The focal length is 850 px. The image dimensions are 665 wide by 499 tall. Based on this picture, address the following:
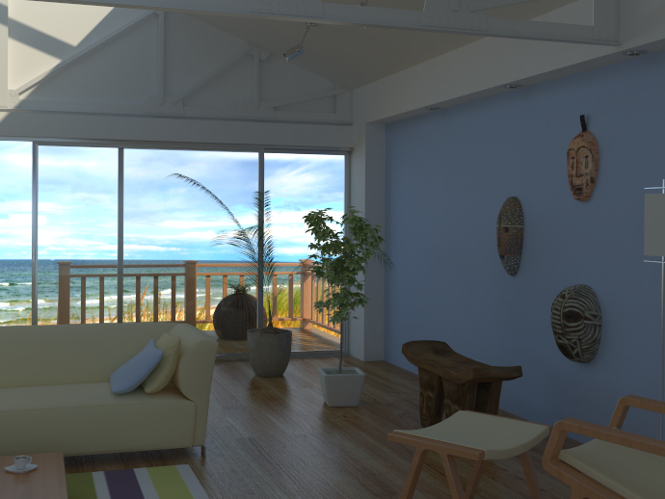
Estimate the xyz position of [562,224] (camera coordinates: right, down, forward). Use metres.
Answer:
(1.41, -0.15, 5.31)

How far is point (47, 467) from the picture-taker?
3758mm

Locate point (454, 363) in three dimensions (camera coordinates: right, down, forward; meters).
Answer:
(0.74, 0.69, 5.26)

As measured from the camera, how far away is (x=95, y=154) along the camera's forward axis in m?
7.44

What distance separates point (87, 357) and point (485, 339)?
111 inches

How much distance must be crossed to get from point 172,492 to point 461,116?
3.73m

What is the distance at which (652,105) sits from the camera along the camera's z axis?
4.53 metres

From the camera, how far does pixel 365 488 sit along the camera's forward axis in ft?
13.8

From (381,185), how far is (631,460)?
4.88 m

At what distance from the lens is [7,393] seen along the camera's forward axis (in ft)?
15.2

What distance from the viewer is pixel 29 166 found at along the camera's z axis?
1346 centimetres

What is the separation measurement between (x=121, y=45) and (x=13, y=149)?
668 centimetres

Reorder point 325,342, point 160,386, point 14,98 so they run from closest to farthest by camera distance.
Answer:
point 160,386, point 14,98, point 325,342

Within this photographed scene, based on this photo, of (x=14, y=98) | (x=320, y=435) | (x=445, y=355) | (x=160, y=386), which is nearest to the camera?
(x=160, y=386)

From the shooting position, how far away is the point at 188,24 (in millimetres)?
7694

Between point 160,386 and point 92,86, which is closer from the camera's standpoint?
point 160,386

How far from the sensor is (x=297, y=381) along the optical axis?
22.7ft

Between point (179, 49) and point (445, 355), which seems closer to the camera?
point (445, 355)

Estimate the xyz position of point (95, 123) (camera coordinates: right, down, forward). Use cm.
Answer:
(-206, -110, 736)

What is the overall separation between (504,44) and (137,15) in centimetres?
357

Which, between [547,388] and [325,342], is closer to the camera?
[547,388]

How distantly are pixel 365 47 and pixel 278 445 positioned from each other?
338 cm

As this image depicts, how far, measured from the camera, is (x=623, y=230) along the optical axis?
188 inches
